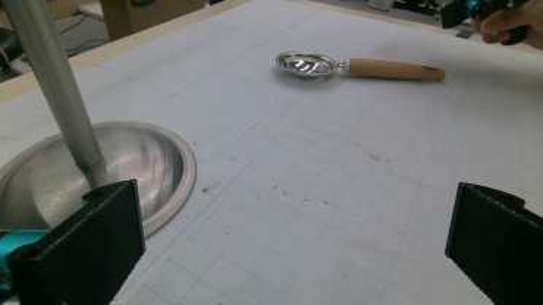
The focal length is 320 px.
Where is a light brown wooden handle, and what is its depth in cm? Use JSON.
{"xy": [364, 68], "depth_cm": 37.8}
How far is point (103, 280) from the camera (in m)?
0.075
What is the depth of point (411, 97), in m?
0.359
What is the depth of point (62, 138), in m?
0.263
